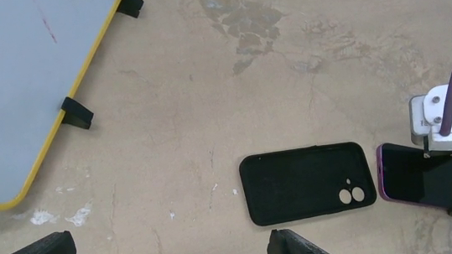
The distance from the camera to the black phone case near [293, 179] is 39 cm.
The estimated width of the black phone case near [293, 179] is 8 cm.
